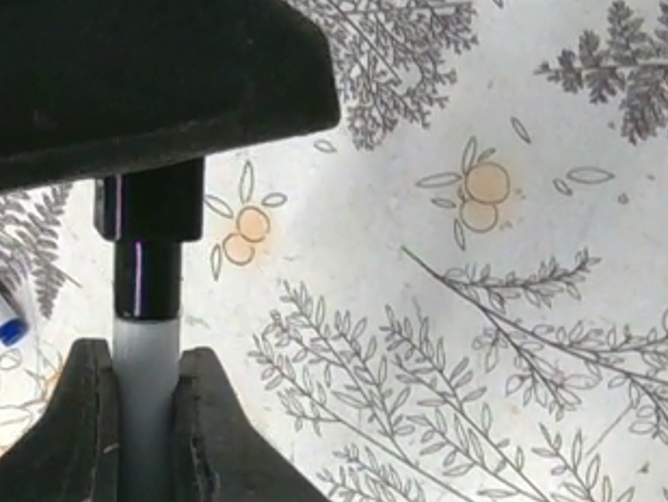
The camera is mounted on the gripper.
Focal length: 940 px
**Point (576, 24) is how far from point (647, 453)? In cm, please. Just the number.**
9.6

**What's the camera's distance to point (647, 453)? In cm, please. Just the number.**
22.3

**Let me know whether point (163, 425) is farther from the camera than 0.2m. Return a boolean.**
false

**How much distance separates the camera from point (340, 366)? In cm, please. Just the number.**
24.6

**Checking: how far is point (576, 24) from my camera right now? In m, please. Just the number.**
0.219

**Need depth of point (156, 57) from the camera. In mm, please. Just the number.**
109

